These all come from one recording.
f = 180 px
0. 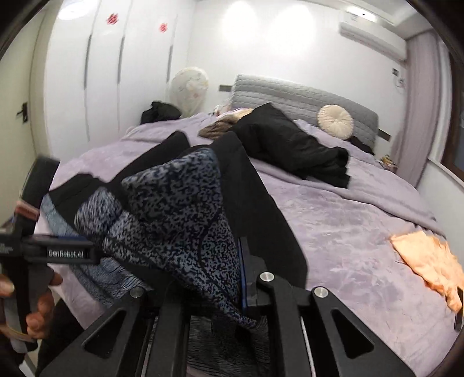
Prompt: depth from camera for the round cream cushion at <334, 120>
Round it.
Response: 135 cm

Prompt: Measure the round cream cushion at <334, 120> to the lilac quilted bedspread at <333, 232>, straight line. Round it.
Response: 149 cm

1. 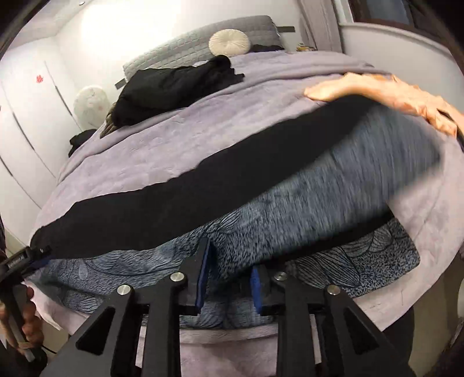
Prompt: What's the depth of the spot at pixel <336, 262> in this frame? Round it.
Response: 11 cm

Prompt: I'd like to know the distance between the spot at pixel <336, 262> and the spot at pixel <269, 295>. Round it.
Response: 7 cm

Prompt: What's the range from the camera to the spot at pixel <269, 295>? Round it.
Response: 7 cm

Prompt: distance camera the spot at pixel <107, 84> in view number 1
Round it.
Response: 145 cm

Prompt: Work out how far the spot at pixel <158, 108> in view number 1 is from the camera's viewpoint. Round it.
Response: 45 cm

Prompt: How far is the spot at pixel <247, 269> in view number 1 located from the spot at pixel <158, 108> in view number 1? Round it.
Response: 51 cm

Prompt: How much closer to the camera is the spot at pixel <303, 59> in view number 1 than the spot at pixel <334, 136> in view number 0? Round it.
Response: 81 cm

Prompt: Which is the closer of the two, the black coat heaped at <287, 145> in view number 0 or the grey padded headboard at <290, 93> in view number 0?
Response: the black coat heaped

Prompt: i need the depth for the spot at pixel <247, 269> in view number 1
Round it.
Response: 10 cm

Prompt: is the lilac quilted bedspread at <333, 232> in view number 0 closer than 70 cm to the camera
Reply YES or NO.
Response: YES

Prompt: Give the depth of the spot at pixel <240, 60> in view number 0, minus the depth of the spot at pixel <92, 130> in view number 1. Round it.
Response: 29 cm

